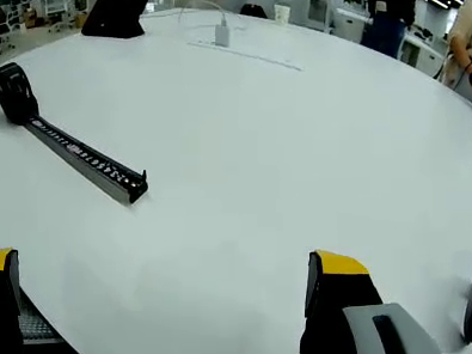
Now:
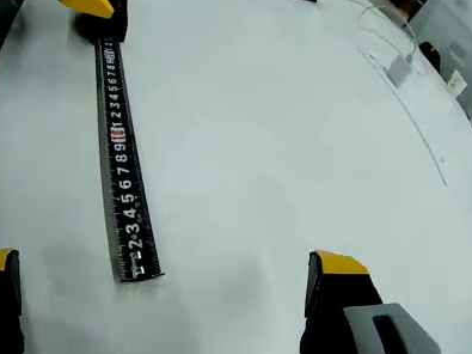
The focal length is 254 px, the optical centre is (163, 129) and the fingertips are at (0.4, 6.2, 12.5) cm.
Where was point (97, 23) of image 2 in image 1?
[17, 108]
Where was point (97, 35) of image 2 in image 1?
[19, 117]
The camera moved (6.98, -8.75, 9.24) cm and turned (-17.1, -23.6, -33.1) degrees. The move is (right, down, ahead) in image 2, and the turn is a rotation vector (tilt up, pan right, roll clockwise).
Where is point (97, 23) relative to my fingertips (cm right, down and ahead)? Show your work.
In image 1: (17, 108)
Lens distortion: too large to triangulate
Depth ≈ 24.5 cm
Right of the camera ≈ -7.0 cm
Down from the camera ≈ -11.2 cm
Offset = (right, down, depth) - fingertips = (-7.0, -11.2, 24.5) - (0.4, 6.2, 12.5) = (-7.4, -17.4, 12.0) cm
If I closed now, would that point be between the fingertips? no
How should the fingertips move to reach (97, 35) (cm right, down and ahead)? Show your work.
In image 1: (19, 117)
Lens distortion: too large to triangulate
Depth ≈ 25.3 cm
Right of the camera ≈ -7.1 cm
Down from the camera ≈ -10.1 cm
Offset = (right, down, depth) - fingertips = (-7.1, -10.1, 25.3) - (0.4, 6.2, 12.5) = (-7.5, -16.3, 12.8) cm
If I closed now, would that point be between the fingertips? no
